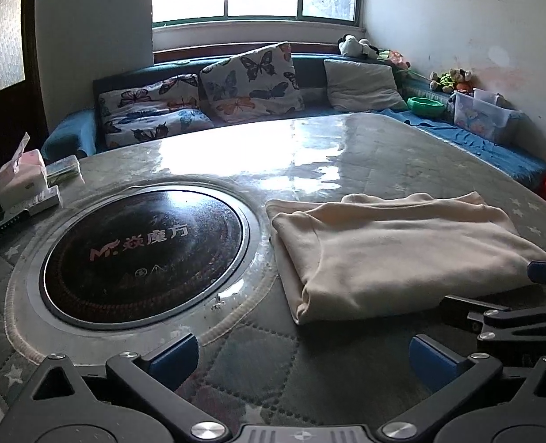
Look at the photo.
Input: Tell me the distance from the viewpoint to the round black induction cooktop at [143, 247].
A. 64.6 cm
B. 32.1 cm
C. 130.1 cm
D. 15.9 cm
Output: B
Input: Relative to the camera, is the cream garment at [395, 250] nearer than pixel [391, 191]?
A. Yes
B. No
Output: A
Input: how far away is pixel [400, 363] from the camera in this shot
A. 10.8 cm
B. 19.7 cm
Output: B
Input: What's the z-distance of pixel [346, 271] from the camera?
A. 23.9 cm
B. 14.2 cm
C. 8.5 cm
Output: A
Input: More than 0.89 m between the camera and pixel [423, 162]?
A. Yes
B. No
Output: B
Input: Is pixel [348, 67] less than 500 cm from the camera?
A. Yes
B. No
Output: A
